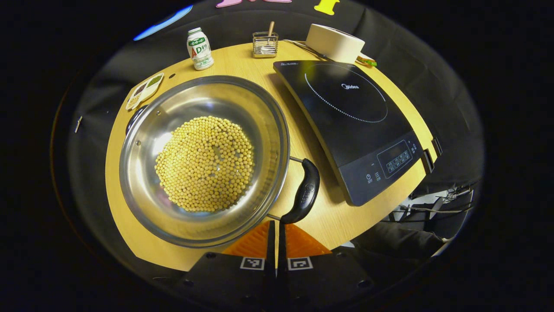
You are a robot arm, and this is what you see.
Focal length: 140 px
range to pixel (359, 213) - 8.0 in
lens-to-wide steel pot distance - 8.0 in
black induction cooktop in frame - true
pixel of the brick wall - not in this picture
